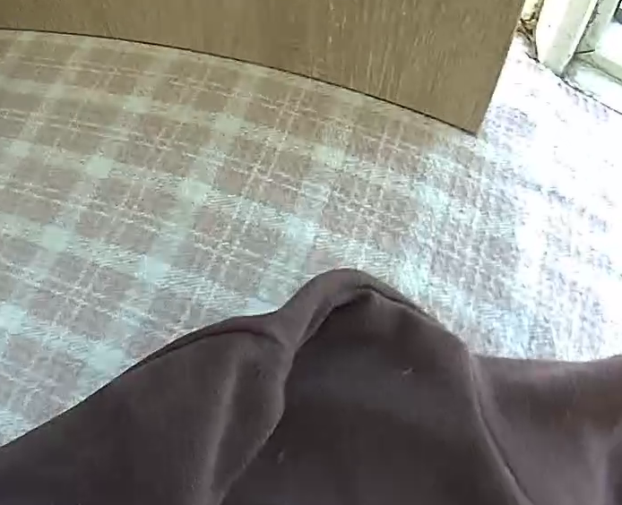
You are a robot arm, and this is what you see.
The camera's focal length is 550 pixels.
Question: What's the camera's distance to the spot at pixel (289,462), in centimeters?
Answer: 18.5

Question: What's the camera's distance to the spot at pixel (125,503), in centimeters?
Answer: 16.1

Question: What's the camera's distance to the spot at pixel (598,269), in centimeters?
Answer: 24.7

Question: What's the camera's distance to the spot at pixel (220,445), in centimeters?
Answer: 16.7

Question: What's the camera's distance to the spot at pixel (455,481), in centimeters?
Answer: 18.9

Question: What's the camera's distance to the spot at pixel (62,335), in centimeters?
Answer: 21.3

